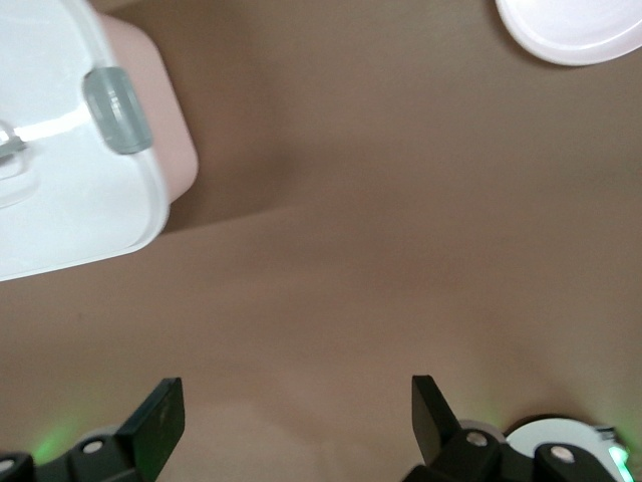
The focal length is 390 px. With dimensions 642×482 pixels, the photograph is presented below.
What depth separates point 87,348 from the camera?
627mm

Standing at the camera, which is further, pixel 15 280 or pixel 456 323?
pixel 15 280

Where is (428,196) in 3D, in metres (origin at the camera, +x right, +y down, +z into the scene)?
(0.126, -0.055, 0.462)

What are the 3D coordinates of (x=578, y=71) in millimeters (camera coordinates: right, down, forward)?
(259, -173, 390)

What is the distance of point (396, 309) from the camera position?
1.732 feet

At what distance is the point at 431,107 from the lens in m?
0.424

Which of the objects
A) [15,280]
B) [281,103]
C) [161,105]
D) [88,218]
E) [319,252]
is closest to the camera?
[88,218]

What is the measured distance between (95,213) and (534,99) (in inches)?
17.74

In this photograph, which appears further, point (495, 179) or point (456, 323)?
point (456, 323)

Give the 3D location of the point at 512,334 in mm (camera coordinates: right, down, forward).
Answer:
(255, 124, 520)

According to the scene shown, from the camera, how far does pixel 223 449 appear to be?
68.0cm

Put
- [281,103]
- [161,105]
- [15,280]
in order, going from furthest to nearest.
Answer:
1. [15,280]
2. [281,103]
3. [161,105]

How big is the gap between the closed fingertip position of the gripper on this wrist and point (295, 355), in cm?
43.0

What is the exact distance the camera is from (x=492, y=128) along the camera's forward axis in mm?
423

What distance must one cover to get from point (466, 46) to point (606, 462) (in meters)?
0.553

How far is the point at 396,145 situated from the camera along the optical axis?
0.444 metres

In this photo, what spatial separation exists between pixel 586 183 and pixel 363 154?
252mm

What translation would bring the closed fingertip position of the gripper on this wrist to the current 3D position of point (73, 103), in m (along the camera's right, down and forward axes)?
(-0.191, -0.172, 0.148)

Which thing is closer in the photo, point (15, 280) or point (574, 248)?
point (574, 248)

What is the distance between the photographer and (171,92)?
1.421 ft

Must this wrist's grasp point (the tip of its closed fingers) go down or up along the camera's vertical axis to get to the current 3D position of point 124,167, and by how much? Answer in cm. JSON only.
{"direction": "up", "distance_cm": 12.4}

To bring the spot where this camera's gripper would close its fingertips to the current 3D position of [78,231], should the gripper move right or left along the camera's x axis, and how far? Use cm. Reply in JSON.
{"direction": "left", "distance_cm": 21.8}

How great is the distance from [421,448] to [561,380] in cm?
51.6

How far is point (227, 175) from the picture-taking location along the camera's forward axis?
1.587 ft

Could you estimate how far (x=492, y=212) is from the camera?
0.459 meters

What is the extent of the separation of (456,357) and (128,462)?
1.689 ft

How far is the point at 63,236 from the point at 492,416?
0.604 meters
